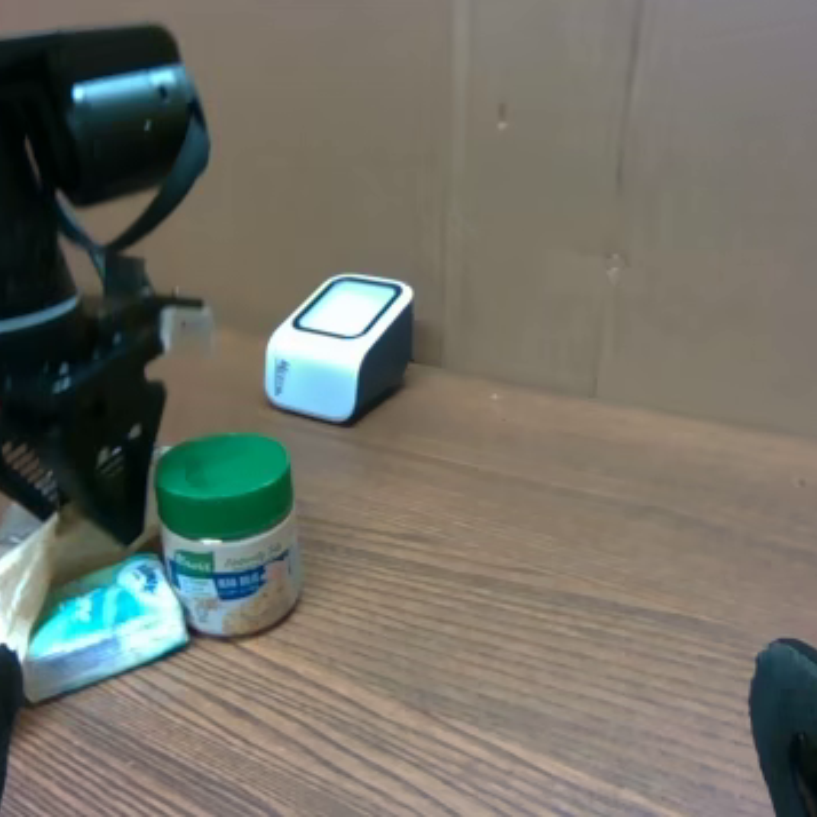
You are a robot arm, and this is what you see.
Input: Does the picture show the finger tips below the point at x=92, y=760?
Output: No.
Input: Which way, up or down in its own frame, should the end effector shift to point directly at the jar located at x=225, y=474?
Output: For pointing at the jar located at x=225, y=474, the required vertical shift in the gripper's frame is down.
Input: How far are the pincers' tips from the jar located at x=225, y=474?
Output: Right now, the jar located at x=225, y=474 is 0.274 m from the gripper tips.
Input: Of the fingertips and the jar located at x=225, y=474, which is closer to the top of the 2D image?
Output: The jar located at x=225, y=474 is nearer the top of the 2D image than the fingertips.
